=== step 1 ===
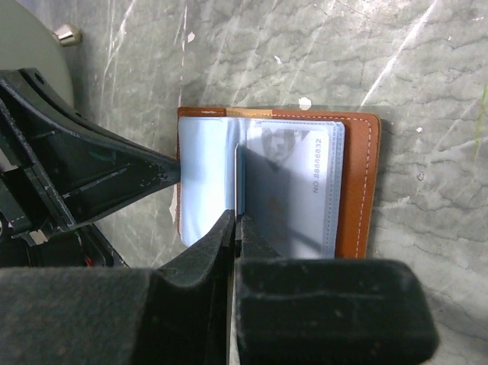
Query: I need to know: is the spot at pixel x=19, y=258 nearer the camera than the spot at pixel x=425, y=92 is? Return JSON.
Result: {"estimate": false}
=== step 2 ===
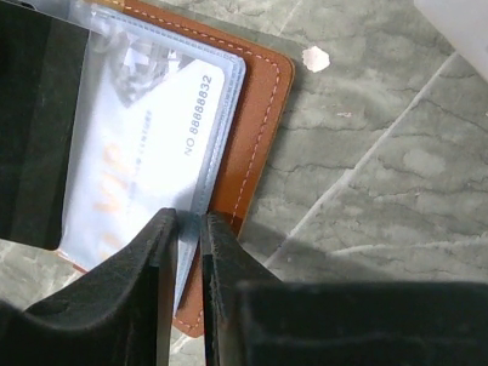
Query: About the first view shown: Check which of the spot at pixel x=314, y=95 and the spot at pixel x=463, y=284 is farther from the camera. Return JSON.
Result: {"estimate": "spot at pixel x=314, y=95"}
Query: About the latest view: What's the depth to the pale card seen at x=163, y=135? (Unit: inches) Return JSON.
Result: {"estimate_in": 5.7}
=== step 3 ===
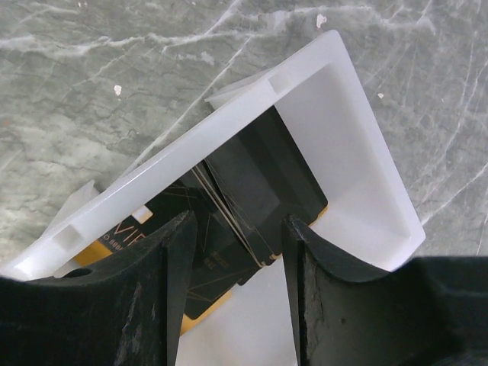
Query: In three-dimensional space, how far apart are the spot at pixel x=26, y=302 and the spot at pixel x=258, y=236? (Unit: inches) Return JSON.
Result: {"estimate_in": 5.9}
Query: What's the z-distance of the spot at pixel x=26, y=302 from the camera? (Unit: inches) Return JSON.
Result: {"estimate_in": 1.7}
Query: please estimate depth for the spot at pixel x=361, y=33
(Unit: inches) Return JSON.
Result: {"estimate_in": 8.6}
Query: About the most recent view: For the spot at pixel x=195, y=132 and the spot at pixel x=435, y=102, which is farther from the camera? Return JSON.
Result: {"estimate": "spot at pixel x=435, y=102"}
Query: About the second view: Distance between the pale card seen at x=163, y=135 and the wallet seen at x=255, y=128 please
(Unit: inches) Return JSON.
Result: {"estimate_in": 1.1}
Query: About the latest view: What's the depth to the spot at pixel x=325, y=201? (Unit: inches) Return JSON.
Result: {"estimate_in": 8.1}
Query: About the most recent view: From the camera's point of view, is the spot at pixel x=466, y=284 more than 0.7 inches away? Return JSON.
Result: {"estimate": true}
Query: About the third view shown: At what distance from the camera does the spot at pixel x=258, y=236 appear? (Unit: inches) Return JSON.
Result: {"estimate_in": 7.4}
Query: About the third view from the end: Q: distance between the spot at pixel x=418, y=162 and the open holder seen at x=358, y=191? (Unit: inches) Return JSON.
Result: {"estimate_in": 1.0}
